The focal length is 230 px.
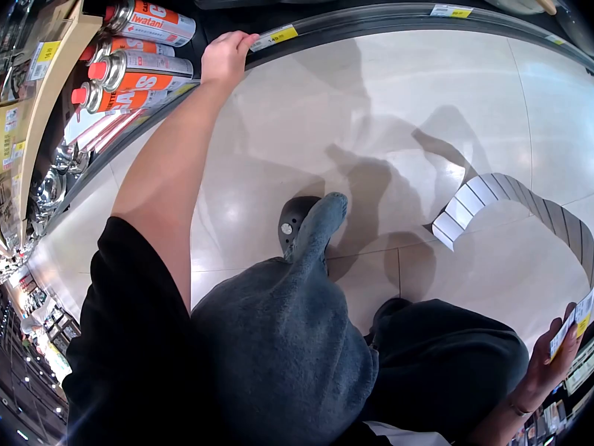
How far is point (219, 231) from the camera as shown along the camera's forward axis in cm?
56.6

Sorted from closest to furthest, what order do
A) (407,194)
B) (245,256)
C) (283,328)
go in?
(283,328) → (407,194) → (245,256)

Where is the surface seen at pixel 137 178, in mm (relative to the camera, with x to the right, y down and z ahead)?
(-132, -37, 153)

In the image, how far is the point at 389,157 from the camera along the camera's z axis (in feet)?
1.32

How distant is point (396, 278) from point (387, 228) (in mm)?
141

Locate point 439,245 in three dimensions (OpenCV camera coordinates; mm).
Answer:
(328, 53, 452)

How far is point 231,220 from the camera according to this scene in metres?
0.54

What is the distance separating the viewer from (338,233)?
494mm

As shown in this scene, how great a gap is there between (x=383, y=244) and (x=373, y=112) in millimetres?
278

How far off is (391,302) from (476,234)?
0.922 feet

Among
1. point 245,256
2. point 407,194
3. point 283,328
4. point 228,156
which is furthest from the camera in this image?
point 245,256

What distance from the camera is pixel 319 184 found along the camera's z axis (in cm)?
46.0

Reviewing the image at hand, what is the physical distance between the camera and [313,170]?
0.45m

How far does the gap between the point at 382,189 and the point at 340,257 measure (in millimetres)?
183

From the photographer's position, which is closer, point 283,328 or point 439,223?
point 283,328

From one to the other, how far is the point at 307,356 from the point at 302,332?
1.9 cm

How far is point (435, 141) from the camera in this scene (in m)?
0.36

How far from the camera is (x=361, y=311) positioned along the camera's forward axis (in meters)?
0.58

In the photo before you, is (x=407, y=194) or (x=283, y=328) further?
(x=407, y=194)

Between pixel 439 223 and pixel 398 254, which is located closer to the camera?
pixel 439 223

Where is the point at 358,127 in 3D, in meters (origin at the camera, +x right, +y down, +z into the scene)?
(0.117, -0.180, 0.396)

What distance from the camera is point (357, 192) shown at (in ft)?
1.47

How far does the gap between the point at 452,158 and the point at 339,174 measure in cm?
24.5
